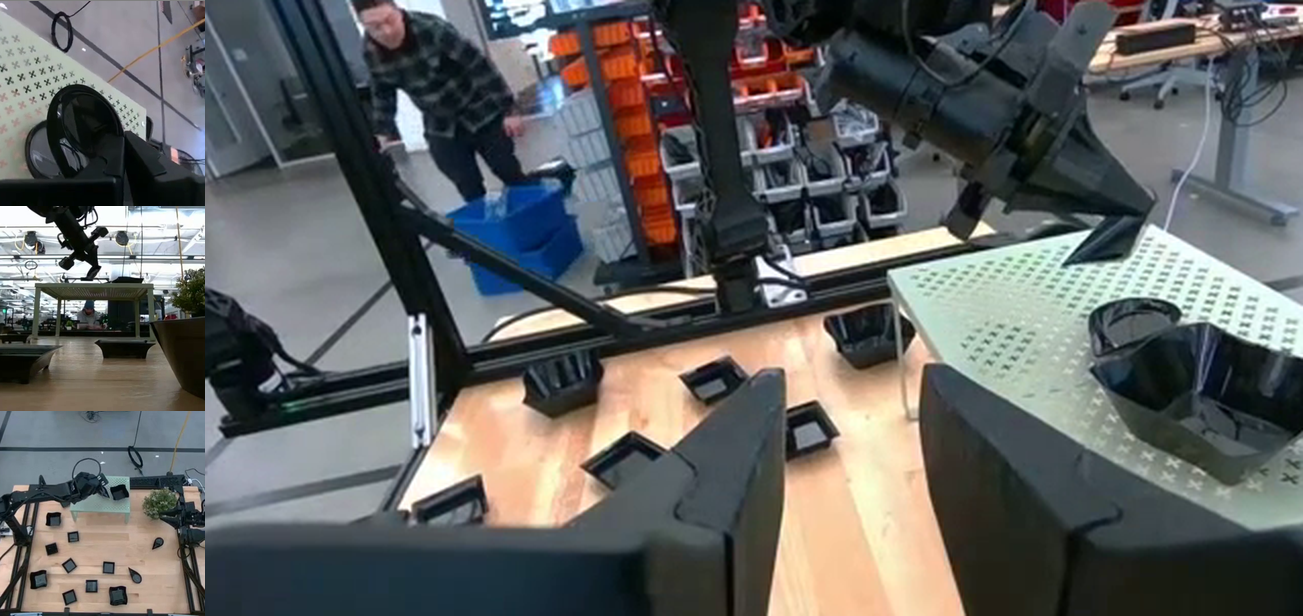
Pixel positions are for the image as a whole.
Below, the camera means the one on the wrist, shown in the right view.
Operator: Is the small round dish near x=1127, y=327 positioned to the left or right of the gripper in this frame?
Robot: right
Operator: how far ahead of the gripper tips is the small round dish near x=1127, y=327 along its axis
Answer in cm.
Robot: around 26.8 cm
